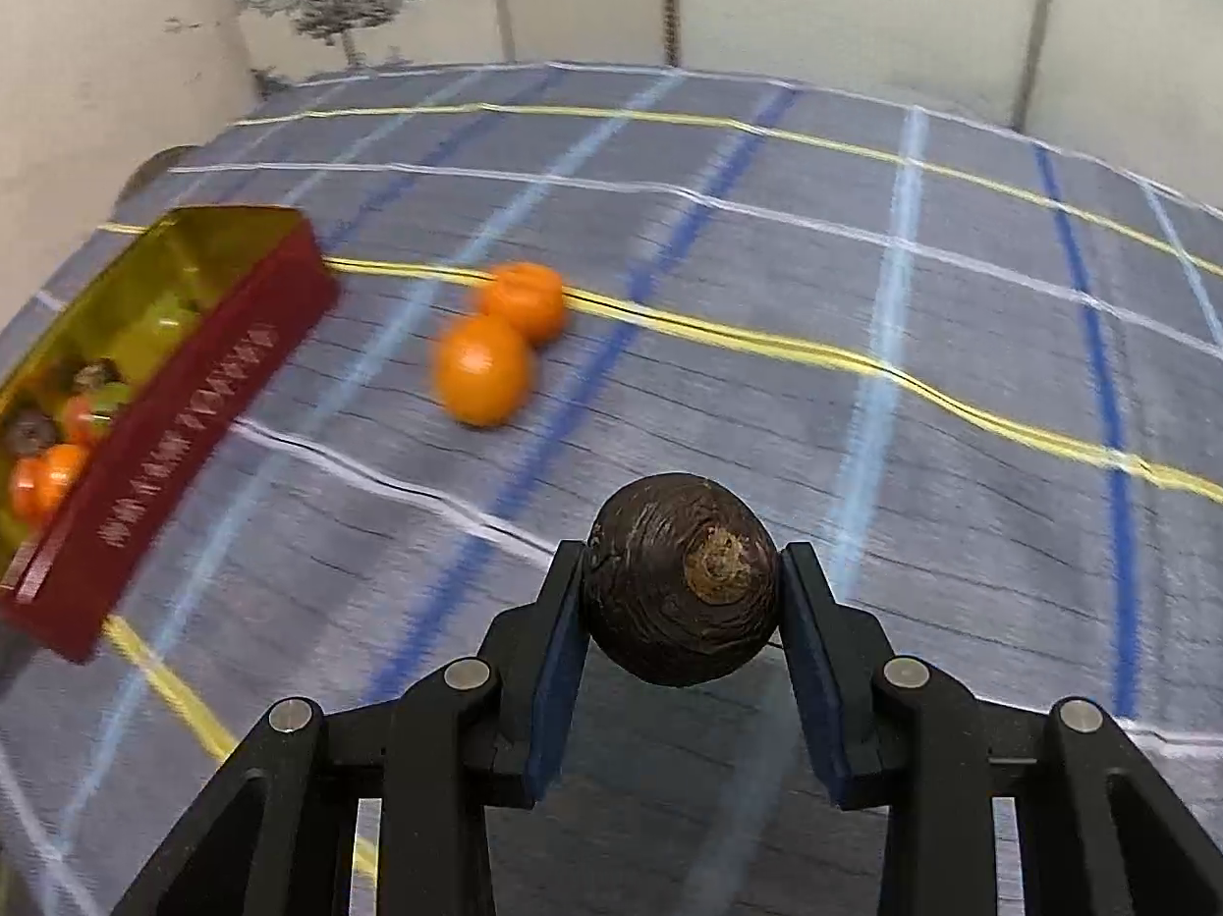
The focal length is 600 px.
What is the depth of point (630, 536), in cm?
10.2
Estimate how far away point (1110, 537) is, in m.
0.168
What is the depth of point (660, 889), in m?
0.112
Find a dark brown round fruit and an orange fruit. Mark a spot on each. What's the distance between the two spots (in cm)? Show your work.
Dark brown round fruit: pixel (679, 568), depth ≈ 9.8 cm
Orange fruit: pixel (482, 369), depth ≈ 19.4 cm
Offset in the image plane ≈ 7.7 cm
Depth offset = 19.4 - 9.8 = 9.6 cm
Straight-line distance = sqrt(offset in the image plane^2 + depth offset^2) = sqrt(7.7^2 + 9.6^2) = 12.3 cm
